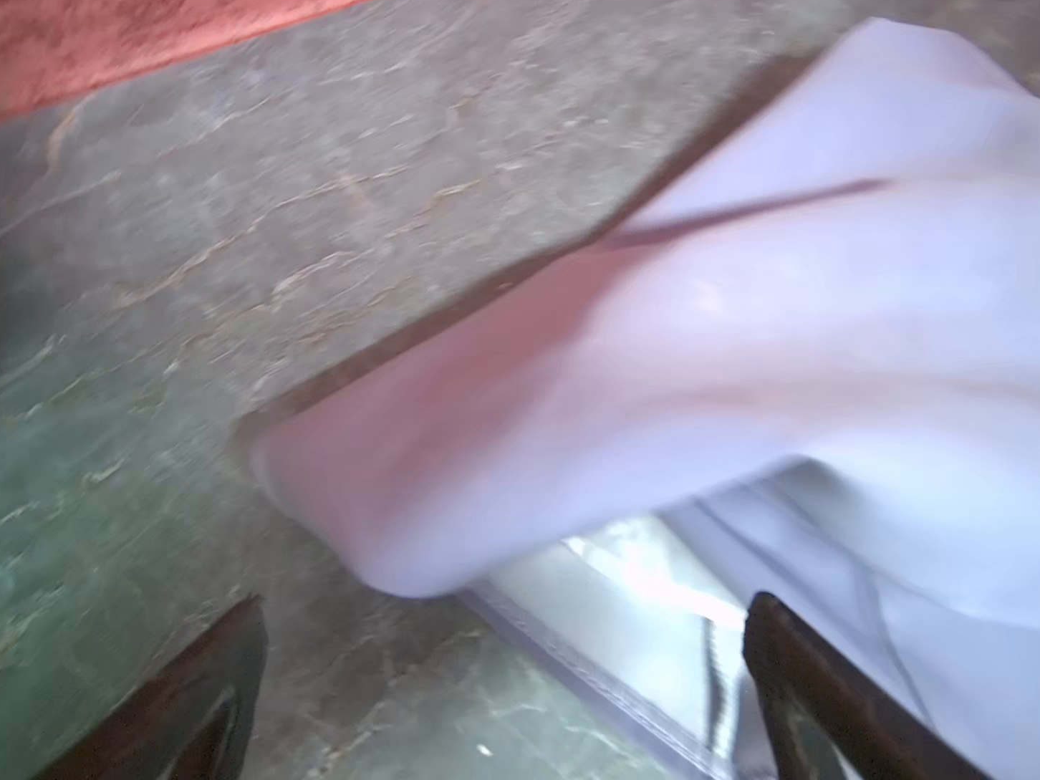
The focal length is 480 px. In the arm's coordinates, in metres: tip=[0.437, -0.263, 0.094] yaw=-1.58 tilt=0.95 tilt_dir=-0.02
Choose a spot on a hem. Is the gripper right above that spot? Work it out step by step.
Hem: at (567, 658)
Going straight down, the gripper lands at: (502, 617)
Error right in the picture ≈ 0.021 m
Error up in the picture ≈ -0.011 m
Picture right, in the arm's axes = (cos(yaw), sin(yaw)) = (cos(-1.58), sin(-1.58)) = (-0.009, -1.000)
Picture up, in the arm's axes = (-sin(yaw), cos(yaw)) = (1.000, -0.009)
Move = error right * picture right + error up * picture up = 0.021 * (-0.009, -1.000) + (-0.011) * (1.000, -0.009) = (-0.011, -0.021) m
Target = tip + move = (0.437, -0.263) + (-0.011, -0.021) = (0.426, -0.284) m
Length of the move = sqrt((-0.011)^2 + (-0.021)^2) = 0.024 m
Lined up (within 0.02 m)? 0.024 >= 0.02, so no
